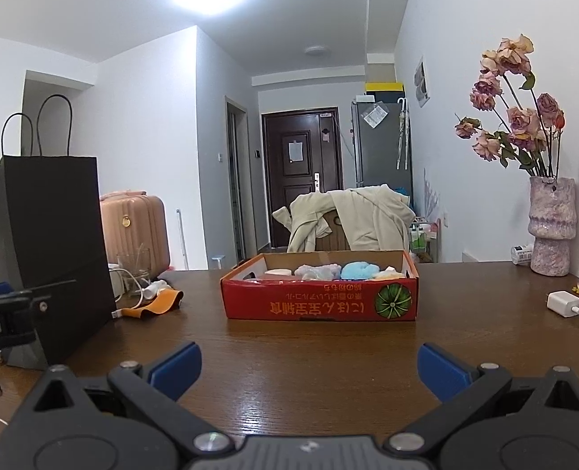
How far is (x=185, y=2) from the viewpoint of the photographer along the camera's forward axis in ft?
7.638

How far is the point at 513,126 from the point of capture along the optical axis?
579 mm

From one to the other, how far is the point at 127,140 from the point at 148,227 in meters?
2.823

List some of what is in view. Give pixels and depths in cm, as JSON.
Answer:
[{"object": "red cardboard box", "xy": [322, 303], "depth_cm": 51.7}, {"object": "wooden table", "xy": [309, 359], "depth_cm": 40.7}]

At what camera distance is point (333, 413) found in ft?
0.964

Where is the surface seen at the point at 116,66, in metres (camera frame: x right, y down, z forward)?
(-1.950, -1.931, 3.024)

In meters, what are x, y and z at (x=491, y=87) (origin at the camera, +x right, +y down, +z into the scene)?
(0.443, -0.346, 0.594)

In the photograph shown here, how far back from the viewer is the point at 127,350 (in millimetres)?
461

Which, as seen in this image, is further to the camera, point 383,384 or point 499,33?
point 499,33

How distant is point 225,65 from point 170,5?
1352 mm

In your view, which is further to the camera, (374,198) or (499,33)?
(374,198)

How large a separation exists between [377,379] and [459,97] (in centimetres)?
161.1

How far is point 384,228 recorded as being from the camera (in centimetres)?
131.3

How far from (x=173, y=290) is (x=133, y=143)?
3000 millimetres

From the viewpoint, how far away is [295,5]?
2613 millimetres

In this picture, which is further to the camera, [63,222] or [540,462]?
[63,222]

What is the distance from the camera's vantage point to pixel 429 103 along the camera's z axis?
83.72 inches

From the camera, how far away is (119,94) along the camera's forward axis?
306.0cm
